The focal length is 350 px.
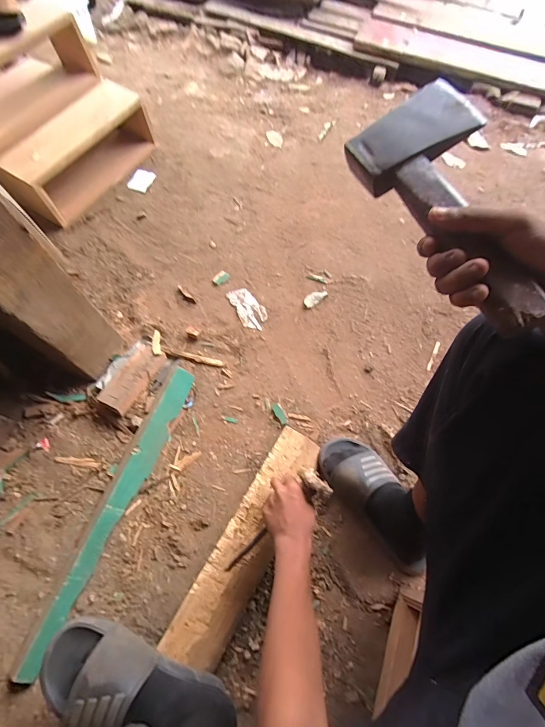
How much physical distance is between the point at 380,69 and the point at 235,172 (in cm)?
70.9

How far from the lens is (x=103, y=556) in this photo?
65.2 cm

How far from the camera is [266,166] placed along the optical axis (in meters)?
1.106

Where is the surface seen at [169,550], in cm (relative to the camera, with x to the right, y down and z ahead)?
(-18.8, 34.3, 65.2)

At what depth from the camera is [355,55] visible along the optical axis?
125.1 centimetres

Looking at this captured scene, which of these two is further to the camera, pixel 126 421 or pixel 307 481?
pixel 126 421

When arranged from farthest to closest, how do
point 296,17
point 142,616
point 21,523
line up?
point 296,17
point 21,523
point 142,616

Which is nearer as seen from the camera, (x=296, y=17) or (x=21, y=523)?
(x=21, y=523)

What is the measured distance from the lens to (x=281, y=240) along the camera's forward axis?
970mm

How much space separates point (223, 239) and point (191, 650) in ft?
2.962

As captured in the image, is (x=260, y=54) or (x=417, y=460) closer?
(x=417, y=460)

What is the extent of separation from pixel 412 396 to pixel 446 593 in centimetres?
45.5

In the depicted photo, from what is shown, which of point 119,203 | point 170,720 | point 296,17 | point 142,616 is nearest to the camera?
point 170,720

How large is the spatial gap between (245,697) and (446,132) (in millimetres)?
804

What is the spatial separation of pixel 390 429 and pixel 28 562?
727mm

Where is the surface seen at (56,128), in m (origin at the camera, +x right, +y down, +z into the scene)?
(-0.549, -0.599, 0.923)

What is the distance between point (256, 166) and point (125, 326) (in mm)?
658

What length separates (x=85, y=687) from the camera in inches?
17.93

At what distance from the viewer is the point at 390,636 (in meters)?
0.575

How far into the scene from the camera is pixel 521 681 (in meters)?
0.263

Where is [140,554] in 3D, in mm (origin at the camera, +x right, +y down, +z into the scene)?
(-238, 349, 651)

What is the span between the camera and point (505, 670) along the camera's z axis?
0.889 ft

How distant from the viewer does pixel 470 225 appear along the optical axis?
0.252 metres
